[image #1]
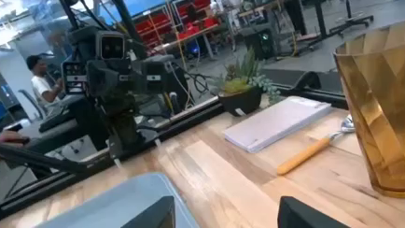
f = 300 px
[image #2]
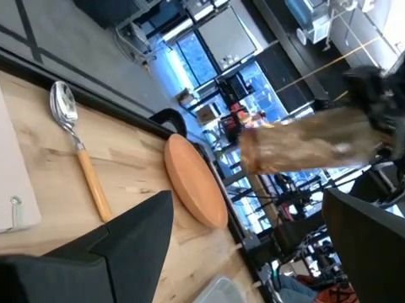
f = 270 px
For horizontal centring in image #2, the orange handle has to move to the right.
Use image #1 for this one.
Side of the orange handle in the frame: right.
